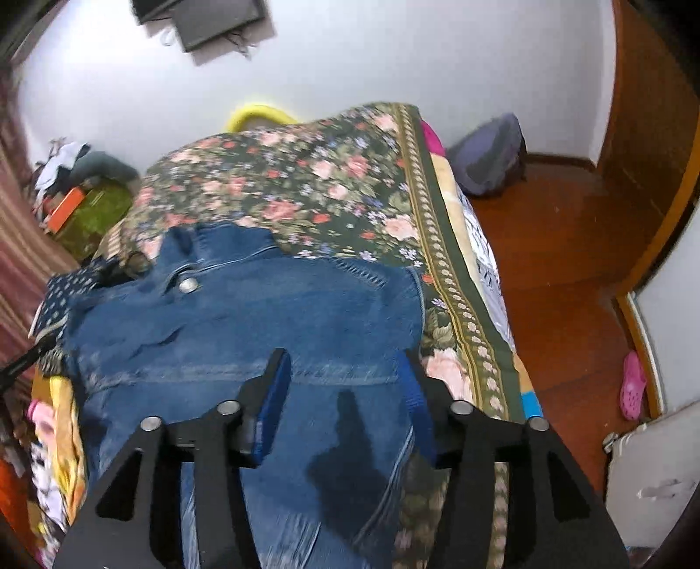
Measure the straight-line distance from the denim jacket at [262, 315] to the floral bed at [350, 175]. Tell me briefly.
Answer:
Straight line: 35 cm.
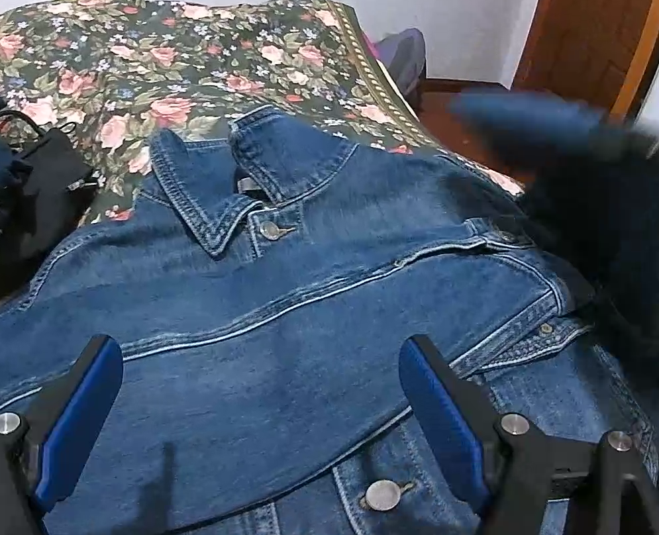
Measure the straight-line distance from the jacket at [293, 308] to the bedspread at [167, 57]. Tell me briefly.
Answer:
Straight line: 51 cm.
